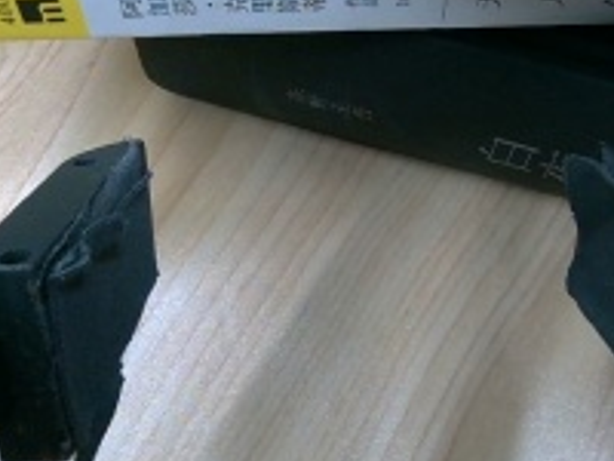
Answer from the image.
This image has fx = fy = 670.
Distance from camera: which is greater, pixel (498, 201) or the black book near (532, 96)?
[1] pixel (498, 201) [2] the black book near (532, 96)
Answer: 1
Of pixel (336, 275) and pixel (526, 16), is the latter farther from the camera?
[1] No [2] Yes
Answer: 1
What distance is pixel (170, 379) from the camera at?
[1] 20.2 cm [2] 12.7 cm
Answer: 2
